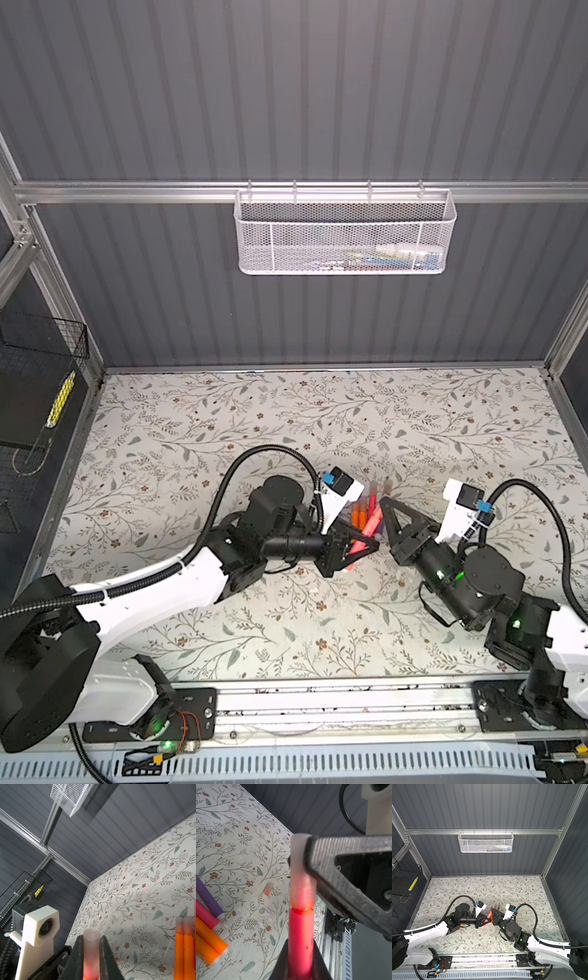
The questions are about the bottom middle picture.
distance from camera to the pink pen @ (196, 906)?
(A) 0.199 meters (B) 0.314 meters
(A)
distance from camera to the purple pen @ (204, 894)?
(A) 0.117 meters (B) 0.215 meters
(B)
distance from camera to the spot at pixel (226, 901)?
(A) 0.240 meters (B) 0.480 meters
(A)
